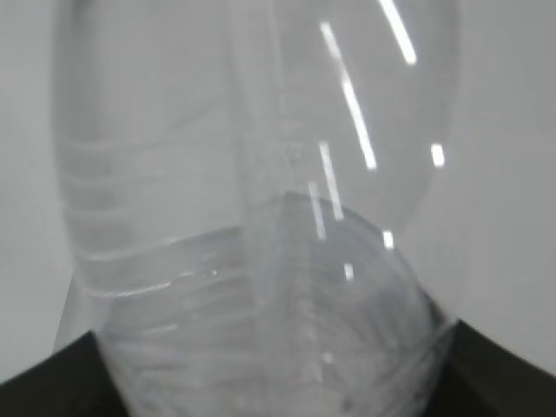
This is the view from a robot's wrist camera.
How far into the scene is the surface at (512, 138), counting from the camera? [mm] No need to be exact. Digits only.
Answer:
335
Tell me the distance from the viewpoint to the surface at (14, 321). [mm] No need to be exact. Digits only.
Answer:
367
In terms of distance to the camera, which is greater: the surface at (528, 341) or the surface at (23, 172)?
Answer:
surface at (23, 172)
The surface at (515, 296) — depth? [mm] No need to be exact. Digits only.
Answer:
335
